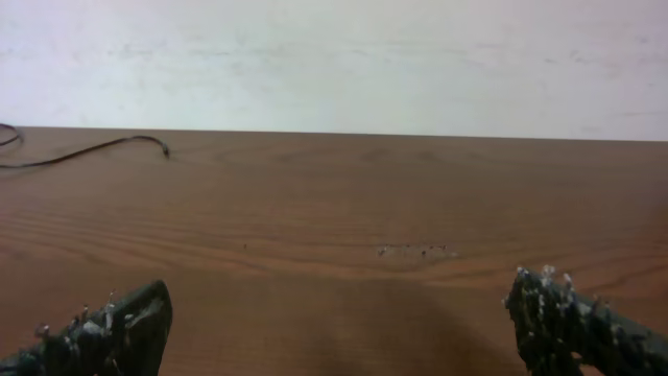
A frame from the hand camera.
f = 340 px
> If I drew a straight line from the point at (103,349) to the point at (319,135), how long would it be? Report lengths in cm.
~55.6 centimeters
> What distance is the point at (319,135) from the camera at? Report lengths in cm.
~61.0 centimeters
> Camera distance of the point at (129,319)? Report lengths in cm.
~7.7 centimeters
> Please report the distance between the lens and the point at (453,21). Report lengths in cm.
~51.2 centimeters
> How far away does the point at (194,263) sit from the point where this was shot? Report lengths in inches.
~13.4 inches
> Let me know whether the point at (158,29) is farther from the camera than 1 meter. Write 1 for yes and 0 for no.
0
